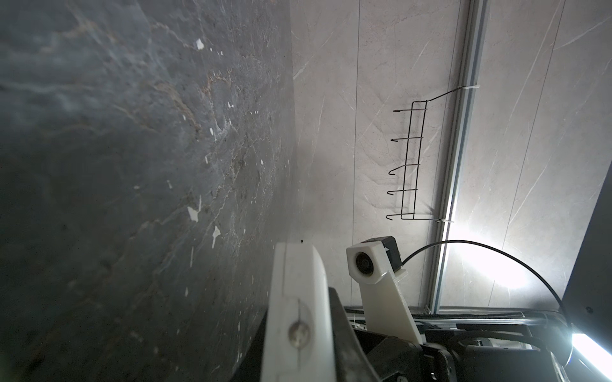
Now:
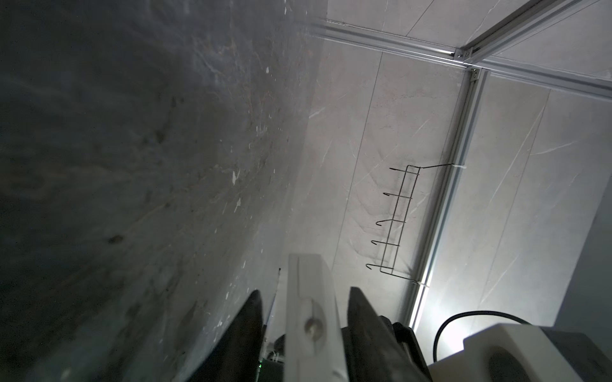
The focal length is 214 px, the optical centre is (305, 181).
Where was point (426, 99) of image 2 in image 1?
[422, 17]
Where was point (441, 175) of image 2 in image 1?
[451, 102]
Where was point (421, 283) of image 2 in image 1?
[445, 220]
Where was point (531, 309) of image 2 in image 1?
[564, 216]
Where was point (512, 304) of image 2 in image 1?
[543, 216]
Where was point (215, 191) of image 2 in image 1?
[160, 255]
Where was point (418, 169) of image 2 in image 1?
[425, 103]
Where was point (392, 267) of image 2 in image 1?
[413, 212]
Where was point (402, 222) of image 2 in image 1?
[416, 164]
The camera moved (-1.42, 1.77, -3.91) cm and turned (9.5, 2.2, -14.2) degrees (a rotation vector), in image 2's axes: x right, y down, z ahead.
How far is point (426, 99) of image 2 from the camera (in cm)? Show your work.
Match in image 1: (422, 17)
Lens distortion: small, but non-square pixels can throw off triangulation
Depth ≈ 66.3 cm
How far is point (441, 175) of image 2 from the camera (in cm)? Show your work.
Match in image 1: (451, 102)
Lens distortion: small
Corrected for the turn = (451, 102) rotated by (-9.5, -2.2, 14.2) degrees = (445, 176)
Disparity in x = 445 - 441 = 4 px, too small to triangulate
Depth ≈ 68.4 cm
